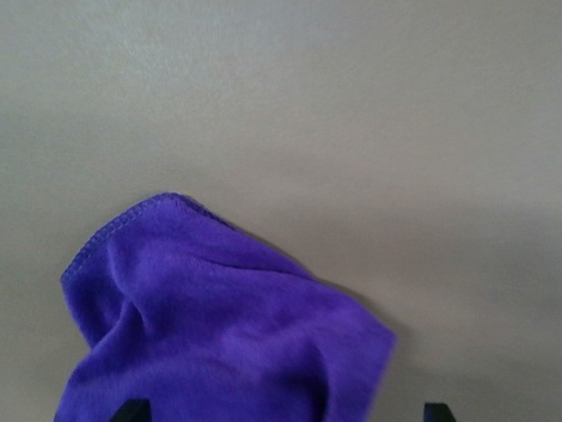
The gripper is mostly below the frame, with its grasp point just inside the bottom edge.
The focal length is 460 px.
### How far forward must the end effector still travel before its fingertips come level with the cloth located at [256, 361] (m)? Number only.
0.045

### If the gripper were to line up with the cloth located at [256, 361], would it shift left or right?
left

